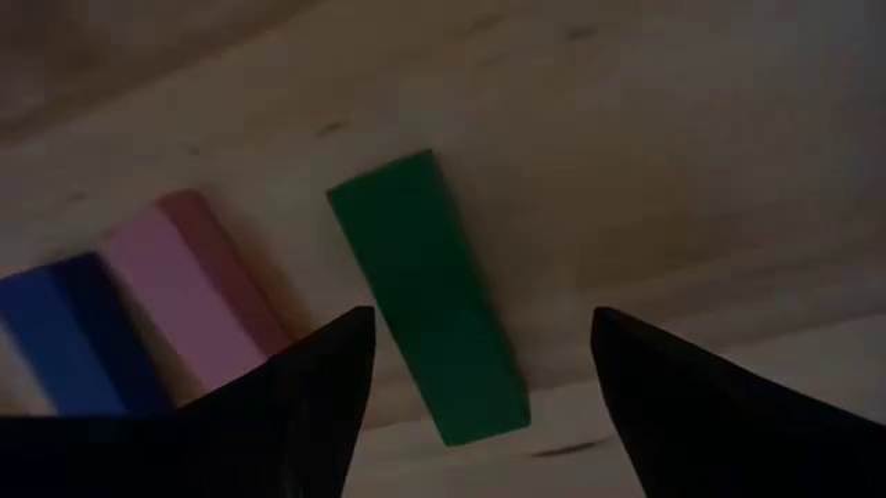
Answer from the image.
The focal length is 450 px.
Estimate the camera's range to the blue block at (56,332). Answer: 5.0 in
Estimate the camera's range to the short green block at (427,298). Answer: 4.4 in
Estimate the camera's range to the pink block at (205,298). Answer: 4.9 in
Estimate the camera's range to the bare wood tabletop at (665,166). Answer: 4.2 in
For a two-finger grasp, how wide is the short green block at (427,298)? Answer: 1.0 in
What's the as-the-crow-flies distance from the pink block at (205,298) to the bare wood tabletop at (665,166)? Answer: 4.9 in
